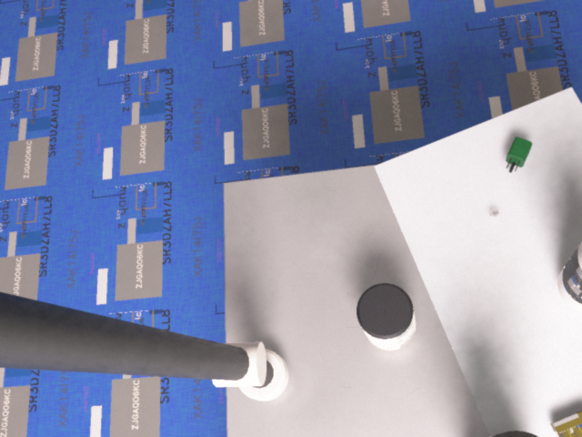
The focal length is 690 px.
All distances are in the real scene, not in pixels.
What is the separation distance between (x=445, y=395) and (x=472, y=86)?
3.799 ft

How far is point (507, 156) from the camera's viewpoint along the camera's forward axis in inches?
39.96

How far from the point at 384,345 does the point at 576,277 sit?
0.262m

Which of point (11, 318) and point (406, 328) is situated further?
point (406, 328)

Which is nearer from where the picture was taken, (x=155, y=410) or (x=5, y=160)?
(x=155, y=410)

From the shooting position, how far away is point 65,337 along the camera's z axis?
0.421 m

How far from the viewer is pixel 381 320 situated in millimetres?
891

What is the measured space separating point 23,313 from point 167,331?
242mm

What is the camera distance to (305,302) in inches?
40.62

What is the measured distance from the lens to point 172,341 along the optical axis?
0.600 meters

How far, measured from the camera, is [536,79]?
73.39 inches

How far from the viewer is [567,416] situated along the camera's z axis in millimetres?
899

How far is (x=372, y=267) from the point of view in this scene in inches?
40.49

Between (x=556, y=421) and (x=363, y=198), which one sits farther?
(x=363, y=198)

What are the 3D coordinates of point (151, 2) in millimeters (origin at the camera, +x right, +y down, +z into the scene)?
(-446, -690, 2205)

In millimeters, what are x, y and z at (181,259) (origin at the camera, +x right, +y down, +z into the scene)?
(-302, 114, 1903)

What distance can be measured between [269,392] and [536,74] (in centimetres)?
130.4
